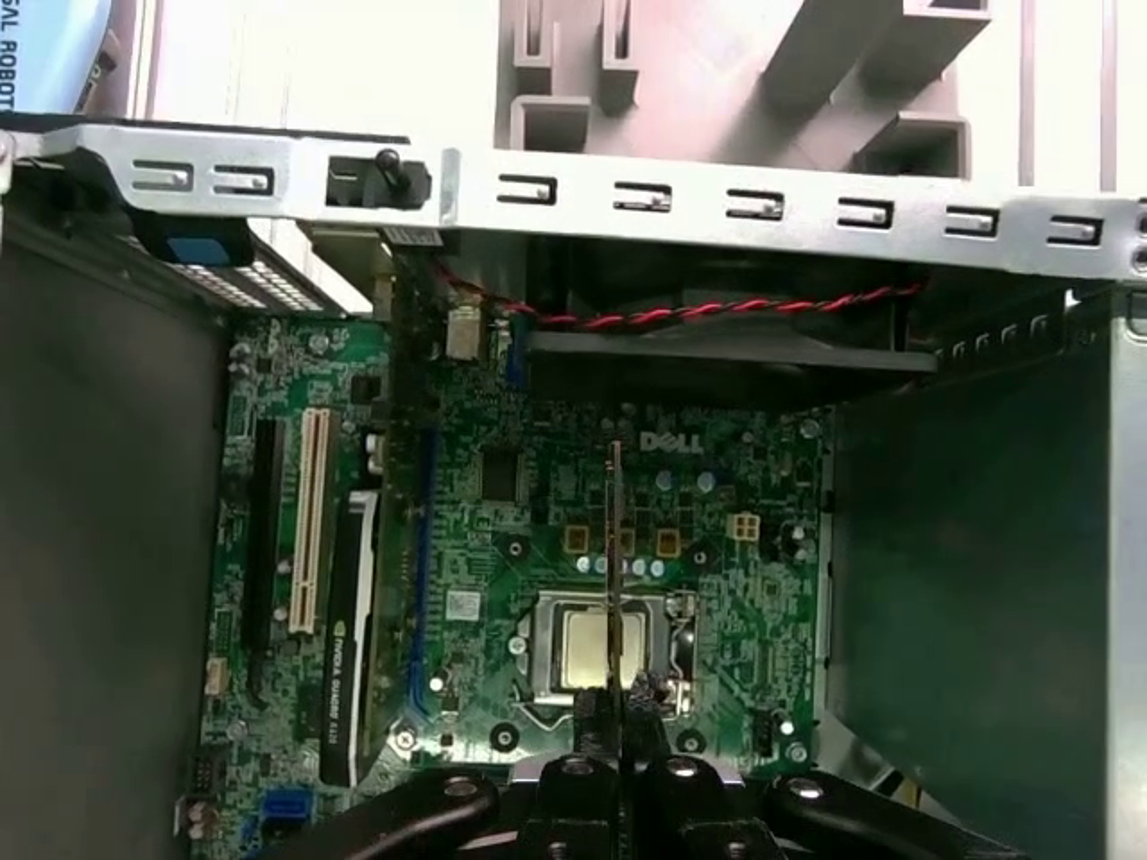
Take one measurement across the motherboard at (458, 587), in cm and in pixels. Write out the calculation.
True span ~ 24.3 cm
Opposite edges: (214, 574), (815, 606)
Apparent span = sqrt((815 - 214)**2 + (606 - 574)**2) = 602 px
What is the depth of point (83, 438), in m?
0.201
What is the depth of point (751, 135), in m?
0.310
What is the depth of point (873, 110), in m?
0.313
